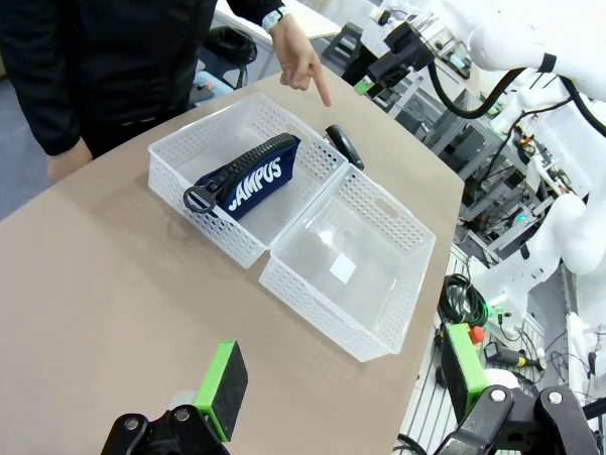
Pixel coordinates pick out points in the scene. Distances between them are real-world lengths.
Going straight from the spot at (x=320, y=375) to the spot at (x=304, y=63) covers 0.50 m.
In this image, the depth of the spot at (x=320, y=375) is roughly 0.46 m.
As far as I can tell, the spot at (x=390, y=427) is 0.46 m from the camera.
Comparing the spot at (x=421, y=122) and the spot at (x=304, y=63), the more distant object is the spot at (x=421, y=122).
The spot at (x=390, y=427) and the spot at (x=95, y=100) sit about 0.71 m from each other.
